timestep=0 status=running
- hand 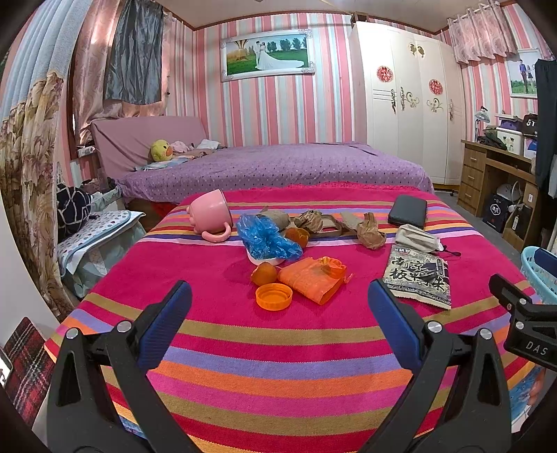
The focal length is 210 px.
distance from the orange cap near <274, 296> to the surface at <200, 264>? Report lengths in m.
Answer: Around 0.14 metres.
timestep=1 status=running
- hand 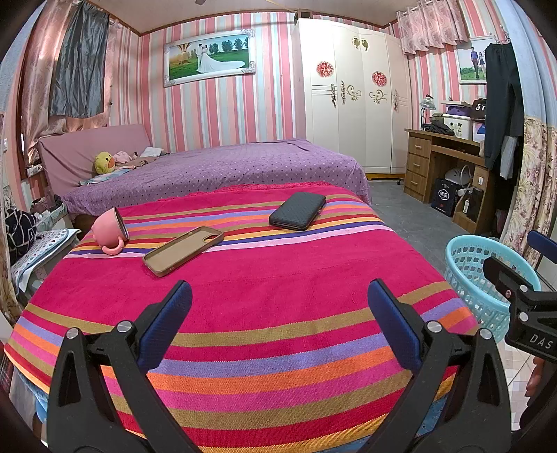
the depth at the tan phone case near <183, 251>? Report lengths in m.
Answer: Around 0.35 metres.
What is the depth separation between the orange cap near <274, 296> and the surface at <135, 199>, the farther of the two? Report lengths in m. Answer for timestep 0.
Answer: Around 1.03 metres.
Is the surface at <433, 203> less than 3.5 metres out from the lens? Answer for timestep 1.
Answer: Yes.
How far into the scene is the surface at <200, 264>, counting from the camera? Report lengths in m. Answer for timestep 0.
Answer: Around 0.31 metres.
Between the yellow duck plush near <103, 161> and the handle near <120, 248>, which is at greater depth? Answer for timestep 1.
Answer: The yellow duck plush.
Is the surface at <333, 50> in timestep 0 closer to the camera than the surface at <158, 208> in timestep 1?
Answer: No.
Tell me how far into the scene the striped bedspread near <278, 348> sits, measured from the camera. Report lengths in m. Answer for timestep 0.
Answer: Around 0.18 metres.
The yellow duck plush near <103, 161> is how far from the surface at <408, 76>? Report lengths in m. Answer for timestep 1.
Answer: Around 3.85 metres.
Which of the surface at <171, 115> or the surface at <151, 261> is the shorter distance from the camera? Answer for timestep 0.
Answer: The surface at <151, 261>.
